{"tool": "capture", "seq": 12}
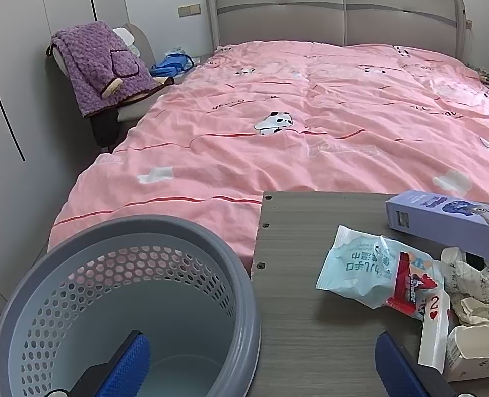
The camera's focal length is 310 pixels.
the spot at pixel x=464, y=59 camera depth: 179.0 cm
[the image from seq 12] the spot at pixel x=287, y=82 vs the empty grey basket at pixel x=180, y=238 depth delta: 73.0 cm
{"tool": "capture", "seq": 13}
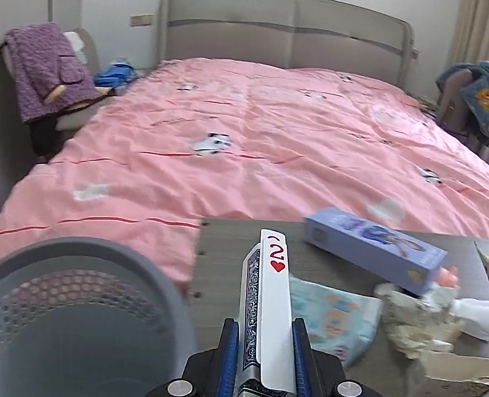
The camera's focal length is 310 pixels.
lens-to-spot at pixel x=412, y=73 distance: 214.3 cm
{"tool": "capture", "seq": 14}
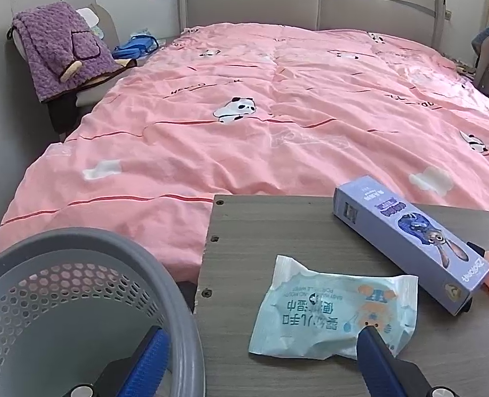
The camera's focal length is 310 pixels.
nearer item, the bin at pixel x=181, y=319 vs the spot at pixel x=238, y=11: the bin at pixel x=181, y=319
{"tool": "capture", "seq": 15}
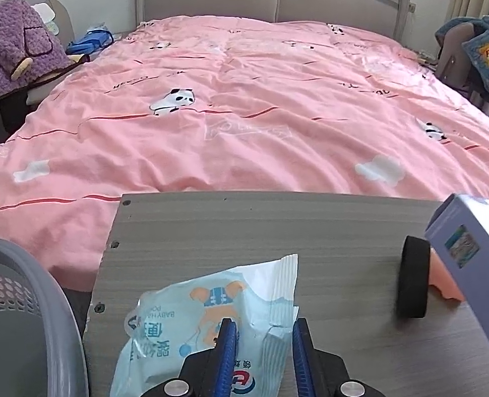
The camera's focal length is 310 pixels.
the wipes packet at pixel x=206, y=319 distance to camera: 12.4 cm
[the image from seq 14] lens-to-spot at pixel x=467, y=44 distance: 178.8 cm
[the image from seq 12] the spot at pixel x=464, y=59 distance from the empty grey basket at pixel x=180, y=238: 256.9 cm
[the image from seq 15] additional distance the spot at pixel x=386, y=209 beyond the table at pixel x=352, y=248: 3.9 cm
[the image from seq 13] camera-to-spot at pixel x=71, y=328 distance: 32.1 cm
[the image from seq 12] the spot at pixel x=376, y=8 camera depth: 175.6 cm
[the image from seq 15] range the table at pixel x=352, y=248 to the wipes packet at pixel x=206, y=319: 15.1 cm
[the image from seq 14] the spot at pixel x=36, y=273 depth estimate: 25.6 cm
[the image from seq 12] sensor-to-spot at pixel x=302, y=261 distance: 28.3 cm
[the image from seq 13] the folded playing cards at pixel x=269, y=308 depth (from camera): 11.2 cm
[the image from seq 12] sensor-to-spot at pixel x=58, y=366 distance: 27.6 cm
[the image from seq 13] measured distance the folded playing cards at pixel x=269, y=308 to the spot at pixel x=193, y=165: 55.2 cm
